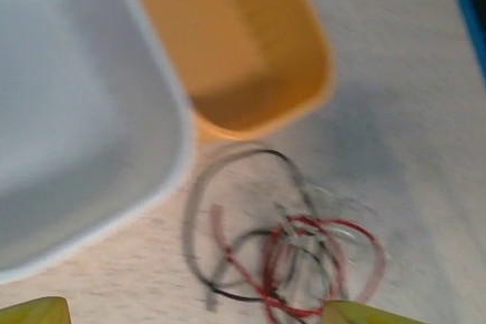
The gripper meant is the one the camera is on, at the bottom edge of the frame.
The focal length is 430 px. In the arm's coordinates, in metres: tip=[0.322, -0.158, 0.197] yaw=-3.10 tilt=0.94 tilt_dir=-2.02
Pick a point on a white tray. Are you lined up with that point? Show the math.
White tray: at (12, 118)
Spot straight below the gripper: (21, 312)
Offset right in the picture ≈ -0.020 m
Offset up in the picture ≈ 0.112 m
Picture right, in the arm's axes = (cos(yaw), sin(yaw)) = (cos(-3.10), sin(-3.10)) = (-0.999, -0.042)
Picture up, in the arm's axes = (-sin(yaw), cos(yaw)) = (0.042, -0.999)
Move = offset right × picture right + offset up × picture up = -0.020 × (-0.999, -0.042) + 0.112 × (0.042, -0.999) = (0.025, -0.111) m
Target = tip + move = (0.322, -0.158) + (0.025, -0.111) = (0.347, -0.269) m
Length of the move = √(0.025² + (-0.111)²) = 0.114 m
Lined up (within 0.02 m)? 0.114 ≥ 0.02, so no
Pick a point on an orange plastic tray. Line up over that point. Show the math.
Orange plastic tray: at (229, 10)
Spot straight below the gripper: (21, 312)
Offset right in the picture ≈ 0.143 m
Offset up in the picture ≈ 0.254 m
Picture right, in the arm's axes = (cos(yaw), sin(yaw)) = (cos(-3.10), sin(-3.10)) = (-0.999, -0.042)
Picture up, in the arm's axes = (-sin(yaw), cos(yaw)) = (0.042, -0.999)
Move = offset right × picture right + offset up × picture up = 0.143 × (-0.999, -0.042) + 0.254 × (0.042, -0.999) = (-0.132, -0.260) m
Target = tip + move = (0.322, -0.158) + (-0.132, -0.260) = (0.190, -0.418) m
Length of the move = √((-0.132)² + (-0.260)²) = 0.292 m
Lined up before moving (within 0.02 m)? 0.292 ≥ 0.02, so no
